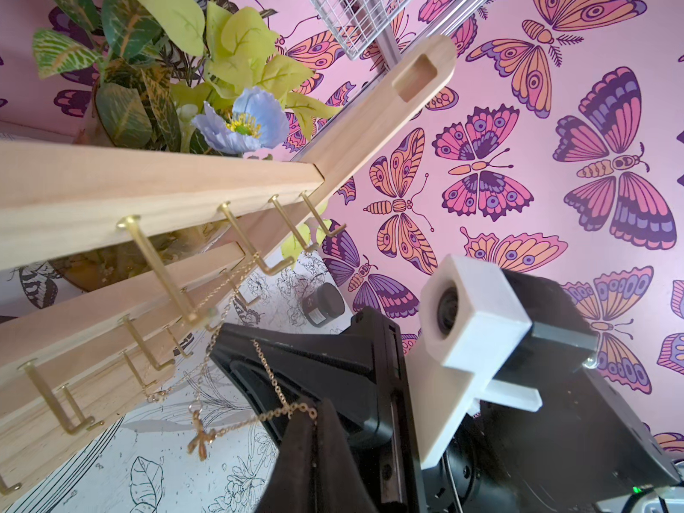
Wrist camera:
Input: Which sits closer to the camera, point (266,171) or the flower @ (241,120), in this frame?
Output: Point (266,171) sits closer.
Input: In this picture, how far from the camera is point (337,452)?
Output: 69 millimeters from the camera.
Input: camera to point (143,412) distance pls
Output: Around 271 millimeters.
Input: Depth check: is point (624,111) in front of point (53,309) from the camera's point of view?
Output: no
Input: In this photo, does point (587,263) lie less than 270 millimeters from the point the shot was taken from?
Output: no
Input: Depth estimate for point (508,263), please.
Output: Point (508,263) sits about 667 millimeters away.
